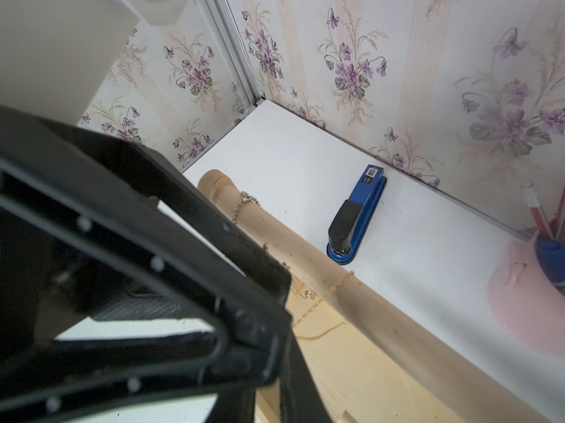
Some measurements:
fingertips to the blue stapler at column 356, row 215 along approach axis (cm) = 23.5
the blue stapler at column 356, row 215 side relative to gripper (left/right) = right
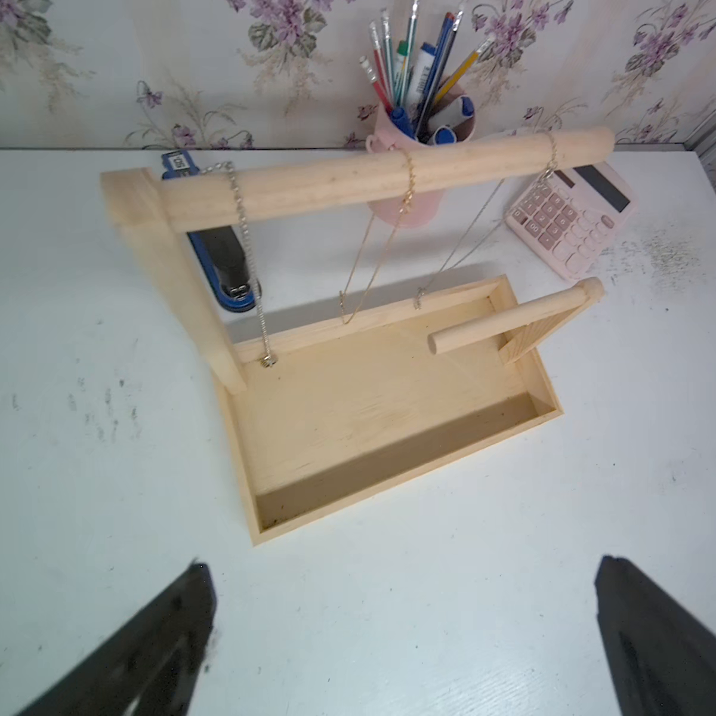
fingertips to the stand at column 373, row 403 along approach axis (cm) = 26.5
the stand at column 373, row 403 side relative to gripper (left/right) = left
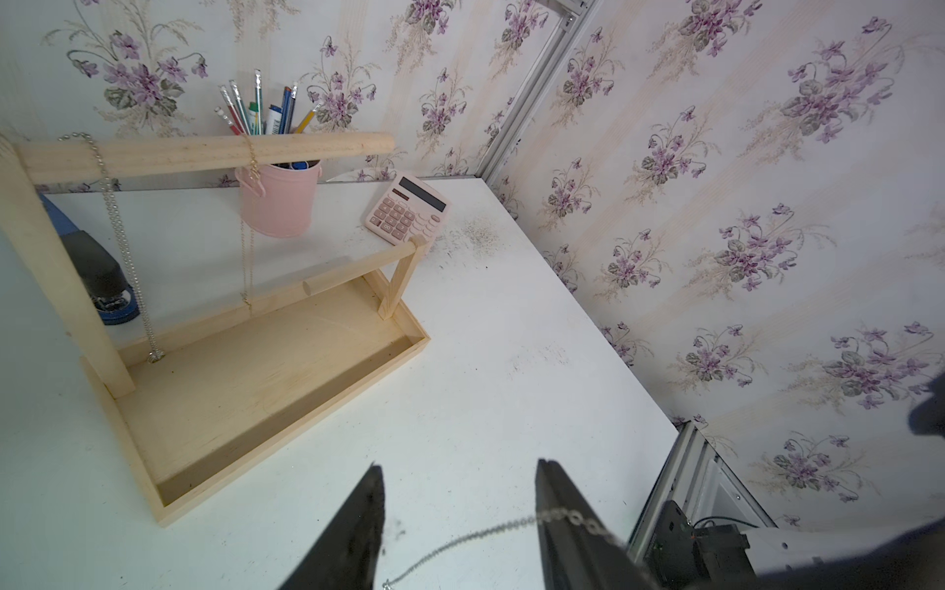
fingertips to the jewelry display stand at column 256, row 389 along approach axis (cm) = 21.3
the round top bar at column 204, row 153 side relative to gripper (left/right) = left
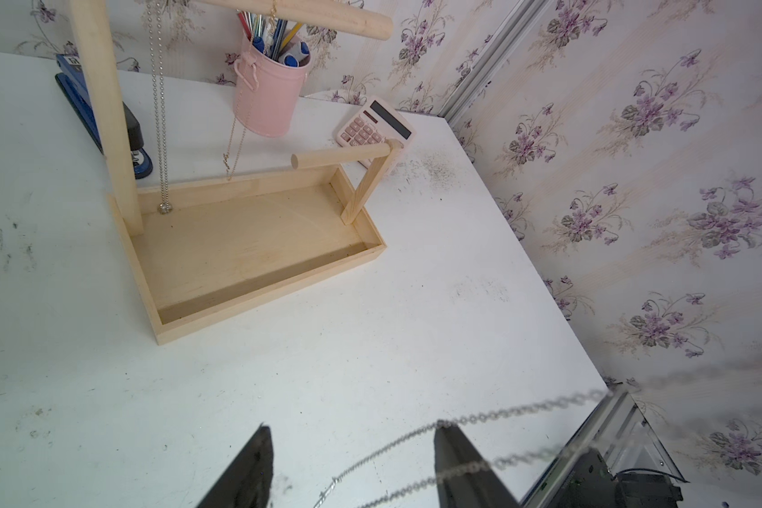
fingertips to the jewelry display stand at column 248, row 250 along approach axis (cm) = 29.0
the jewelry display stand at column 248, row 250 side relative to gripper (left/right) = left
